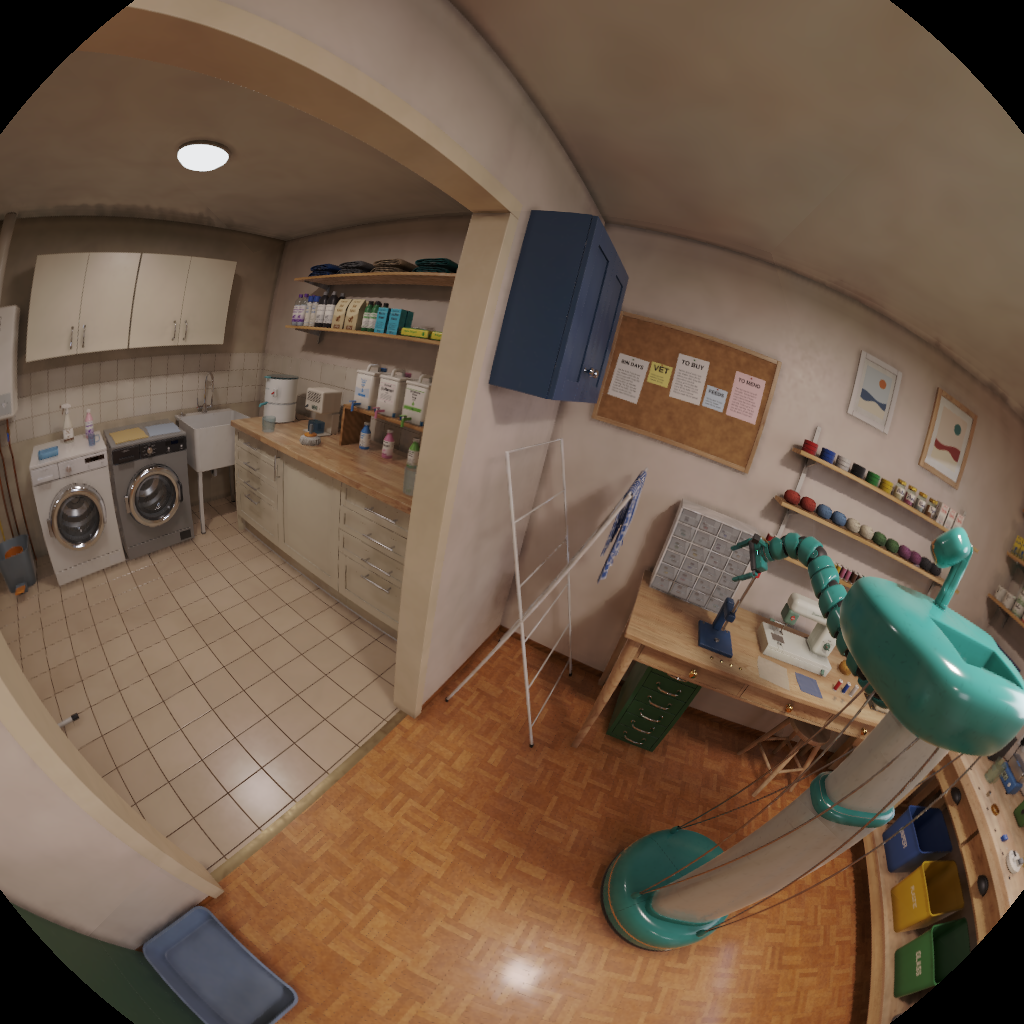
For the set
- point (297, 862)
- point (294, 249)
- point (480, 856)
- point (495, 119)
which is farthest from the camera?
point (294, 249)

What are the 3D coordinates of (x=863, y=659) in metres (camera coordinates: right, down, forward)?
(0.609, 0.256, 0.430)

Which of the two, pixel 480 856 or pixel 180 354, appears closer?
pixel 480 856

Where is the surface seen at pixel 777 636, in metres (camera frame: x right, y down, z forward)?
(1.191, 0.558, 1.371)

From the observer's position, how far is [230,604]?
1854mm

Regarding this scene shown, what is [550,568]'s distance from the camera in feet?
6.934

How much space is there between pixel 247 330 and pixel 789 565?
4265 mm

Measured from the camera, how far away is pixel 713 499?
5.410 feet

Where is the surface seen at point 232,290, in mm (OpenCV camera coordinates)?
(-2344, -1858, 2231)

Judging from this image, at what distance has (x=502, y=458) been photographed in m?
1.477

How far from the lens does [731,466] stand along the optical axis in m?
1.555

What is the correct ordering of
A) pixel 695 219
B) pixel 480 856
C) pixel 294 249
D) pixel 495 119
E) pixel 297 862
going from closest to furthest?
pixel 495 119
pixel 297 862
pixel 480 856
pixel 695 219
pixel 294 249

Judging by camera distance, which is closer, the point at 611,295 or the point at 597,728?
the point at 611,295

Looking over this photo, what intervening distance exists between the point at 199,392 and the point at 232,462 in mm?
763

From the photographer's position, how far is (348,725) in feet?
4.754

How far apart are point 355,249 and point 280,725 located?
2.954 meters

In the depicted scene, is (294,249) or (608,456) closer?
(608,456)

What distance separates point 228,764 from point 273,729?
0.285 m

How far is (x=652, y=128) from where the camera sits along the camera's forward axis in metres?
0.661

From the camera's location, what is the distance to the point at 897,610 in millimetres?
395

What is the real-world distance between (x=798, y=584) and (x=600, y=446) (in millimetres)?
1256

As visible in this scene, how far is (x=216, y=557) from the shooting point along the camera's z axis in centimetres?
218.2

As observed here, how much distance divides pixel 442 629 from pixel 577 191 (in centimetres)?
189.4
